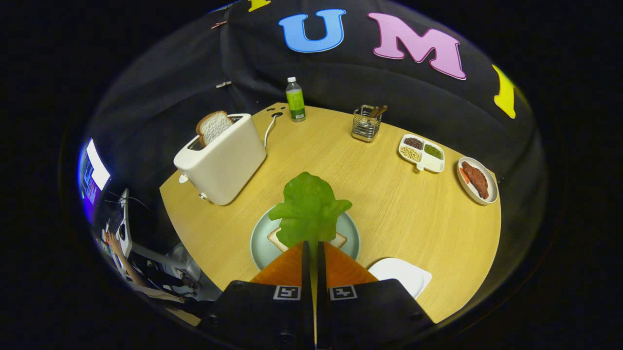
The green-label bottle at column 295, row 99 is at a depth of 0.515 metres.
The depth of the round pale plate at column 261, row 242 is 0.268 metres.
A straight line from the green-label bottle at column 295, row 99 to the divided dish at column 422, row 153 would be 0.482 metres long.
The 3D distance between the round pale plate at column 261, row 242 and the white toaster at column 221, row 160 comes to 0.207 metres.
As the crow flies, point column 210, row 106 to the wooden table at column 413, row 219 is 1.194 metres.
